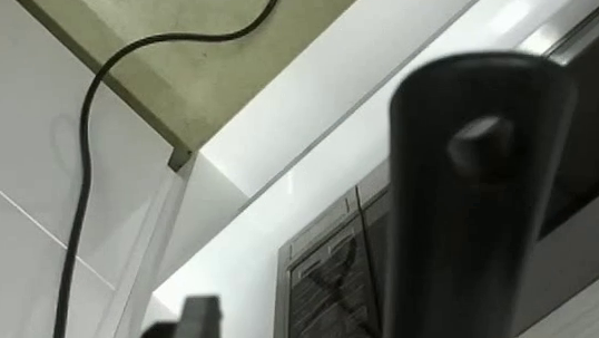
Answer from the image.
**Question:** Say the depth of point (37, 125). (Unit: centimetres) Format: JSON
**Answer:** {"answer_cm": 86.9}

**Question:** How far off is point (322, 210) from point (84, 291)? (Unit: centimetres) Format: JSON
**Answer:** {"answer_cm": 22.4}

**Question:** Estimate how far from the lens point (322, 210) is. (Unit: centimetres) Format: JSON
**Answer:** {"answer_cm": 70.0}

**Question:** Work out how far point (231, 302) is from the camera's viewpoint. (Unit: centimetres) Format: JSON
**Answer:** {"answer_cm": 73.7}

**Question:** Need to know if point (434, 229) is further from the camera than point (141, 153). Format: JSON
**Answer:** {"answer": false}

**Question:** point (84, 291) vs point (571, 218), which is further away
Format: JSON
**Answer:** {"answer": "point (84, 291)"}

